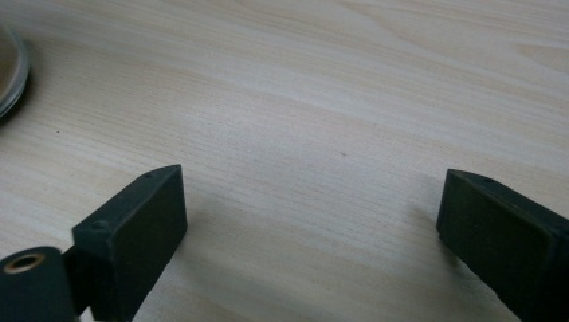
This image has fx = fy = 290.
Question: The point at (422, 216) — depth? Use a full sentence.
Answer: The point at (422, 216) is at a depth of 7.3 centimetres.

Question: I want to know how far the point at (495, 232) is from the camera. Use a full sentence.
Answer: The depth of the point at (495, 232) is 5.1 centimetres.

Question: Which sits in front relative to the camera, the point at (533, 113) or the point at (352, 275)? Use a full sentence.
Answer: Between the point at (352, 275) and the point at (533, 113), the nearer to the camera turns out to be the point at (352, 275).

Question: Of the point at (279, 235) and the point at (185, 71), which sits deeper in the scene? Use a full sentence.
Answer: Of the point at (279, 235) and the point at (185, 71), the one farther from the camera is the point at (185, 71).

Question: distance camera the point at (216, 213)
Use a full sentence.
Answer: The depth of the point at (216, 213) is 7.3 centimetres.

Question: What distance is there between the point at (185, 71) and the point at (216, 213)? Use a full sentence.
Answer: The actual distance between the point at (185, 71) and the point at (216, 213) is close to 5.0 centimetres.

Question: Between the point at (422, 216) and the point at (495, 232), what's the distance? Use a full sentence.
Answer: The real-world distance between the point at (422, 216) and the point at (495, 232) is approximately 2.2 centimetres.

